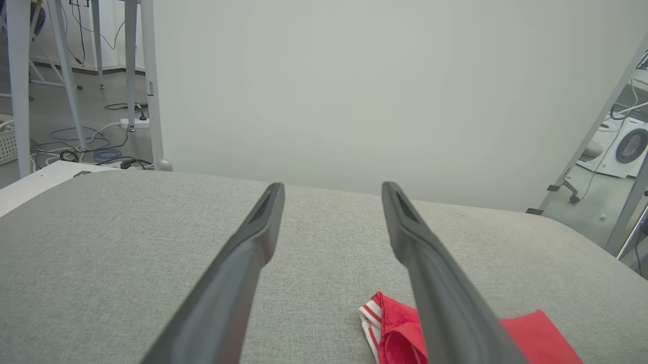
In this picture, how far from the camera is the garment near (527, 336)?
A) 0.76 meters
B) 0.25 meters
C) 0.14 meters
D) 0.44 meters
B) 0.25 meters

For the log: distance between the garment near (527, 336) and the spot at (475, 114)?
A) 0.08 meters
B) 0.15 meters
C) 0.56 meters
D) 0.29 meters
C) 0.56 meters

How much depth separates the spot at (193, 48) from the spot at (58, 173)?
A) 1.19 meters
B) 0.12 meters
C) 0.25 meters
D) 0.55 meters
B) 0.12 meters

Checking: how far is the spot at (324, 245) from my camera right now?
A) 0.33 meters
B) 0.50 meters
A) 0.33 meters

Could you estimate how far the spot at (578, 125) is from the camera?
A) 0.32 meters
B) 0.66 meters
B) 0.66 meters

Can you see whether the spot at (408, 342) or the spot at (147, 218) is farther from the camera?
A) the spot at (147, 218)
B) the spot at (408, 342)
A) the spot at (147, 218)

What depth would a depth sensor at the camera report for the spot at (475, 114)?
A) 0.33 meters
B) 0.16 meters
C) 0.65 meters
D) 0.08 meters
C) 0.65 meters

